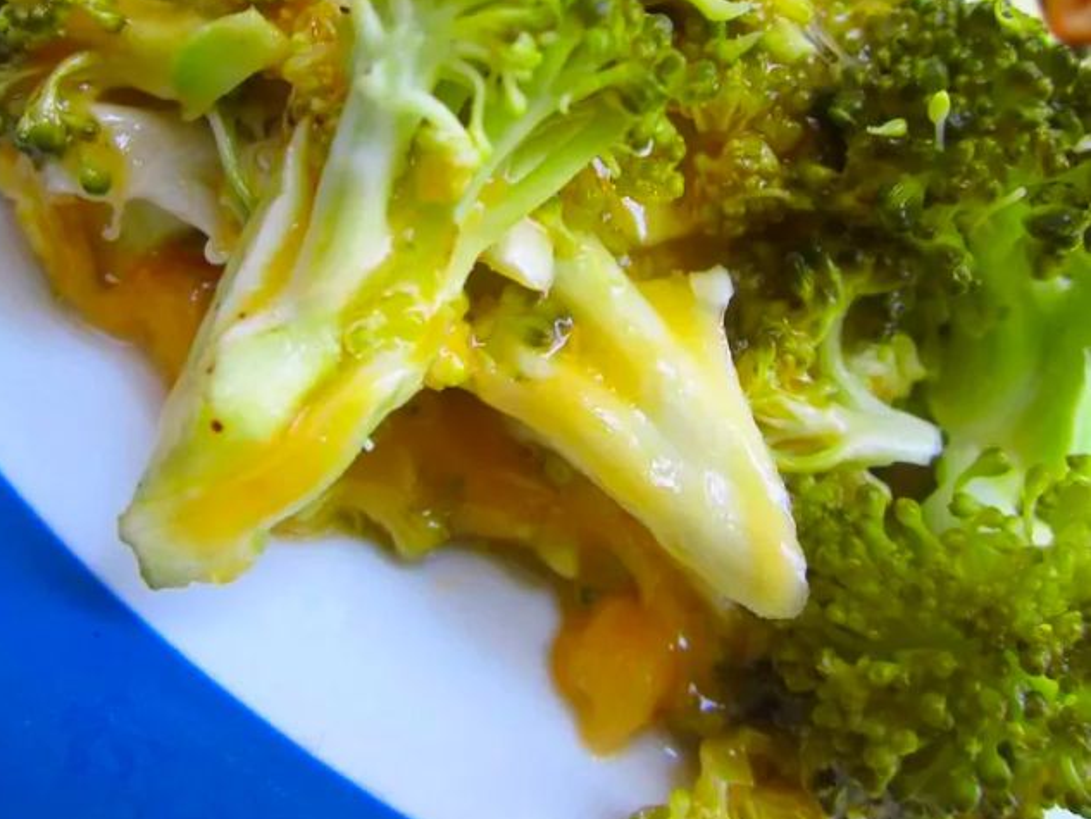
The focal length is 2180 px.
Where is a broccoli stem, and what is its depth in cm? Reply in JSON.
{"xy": [655, 421], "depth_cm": 17.6}
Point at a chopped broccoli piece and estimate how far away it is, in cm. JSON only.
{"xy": [397, 206], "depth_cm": 16.6}
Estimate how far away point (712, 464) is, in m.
0.176
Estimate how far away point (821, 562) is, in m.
0.180
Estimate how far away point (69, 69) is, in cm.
18.0
